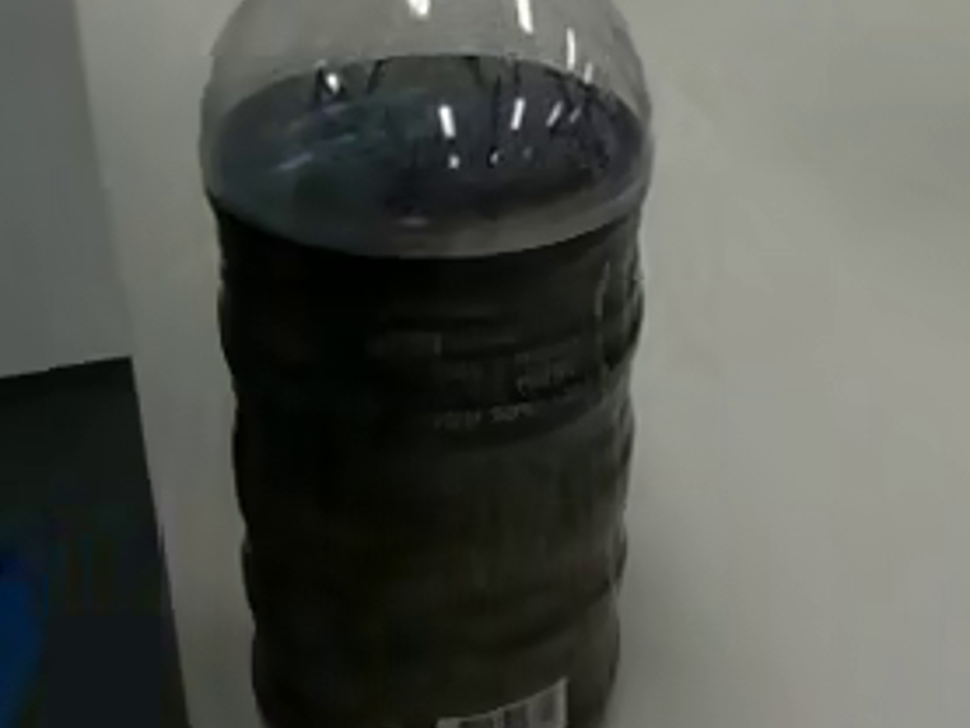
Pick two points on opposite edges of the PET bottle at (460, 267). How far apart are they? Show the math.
Physical size ≈ 6.3 cm
Edges: (222, 267), (642, 267)
Size in pixels = 642 - 222 = 420 px
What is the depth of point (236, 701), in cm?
25.9
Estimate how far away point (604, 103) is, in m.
0.19
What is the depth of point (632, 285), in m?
0.21
